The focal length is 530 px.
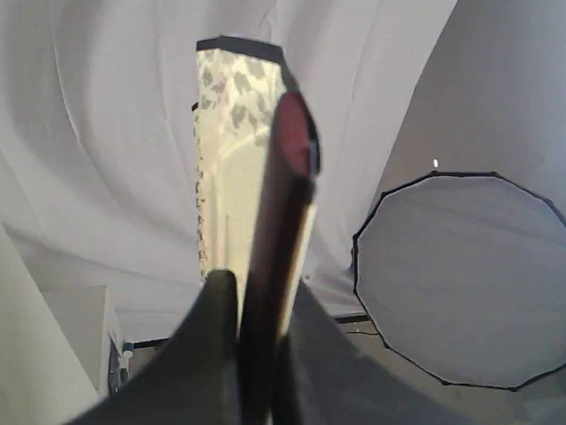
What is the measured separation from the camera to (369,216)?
2.32 meters

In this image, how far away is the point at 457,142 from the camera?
2378mm

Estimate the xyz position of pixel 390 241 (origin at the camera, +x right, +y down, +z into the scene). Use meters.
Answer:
(0.458, 0.123, 2.329)

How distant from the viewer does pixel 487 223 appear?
234.7 centimetres

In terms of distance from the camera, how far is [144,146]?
145.6 centimetres

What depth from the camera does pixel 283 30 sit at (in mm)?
1289

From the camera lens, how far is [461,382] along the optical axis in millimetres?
2064

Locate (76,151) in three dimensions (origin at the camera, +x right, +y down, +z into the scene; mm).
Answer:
(-558, -163, 1401)

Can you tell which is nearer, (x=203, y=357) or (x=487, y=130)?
(x=203, y=357)

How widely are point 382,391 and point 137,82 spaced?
4.341 feet

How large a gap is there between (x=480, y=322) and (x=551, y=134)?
98.9 cm

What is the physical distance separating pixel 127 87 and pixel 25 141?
313 mm

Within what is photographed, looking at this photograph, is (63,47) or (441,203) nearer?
(63,47)

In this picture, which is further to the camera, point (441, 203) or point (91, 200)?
point (441, 203)

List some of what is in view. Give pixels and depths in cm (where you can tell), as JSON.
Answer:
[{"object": "dark rib", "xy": [279, 224]}, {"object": "round diffuser panel", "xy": [474, 277], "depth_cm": 224.7}]

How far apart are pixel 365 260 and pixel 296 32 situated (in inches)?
48.81

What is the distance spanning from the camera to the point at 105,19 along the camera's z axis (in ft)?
3.74

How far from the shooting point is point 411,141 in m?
2.30
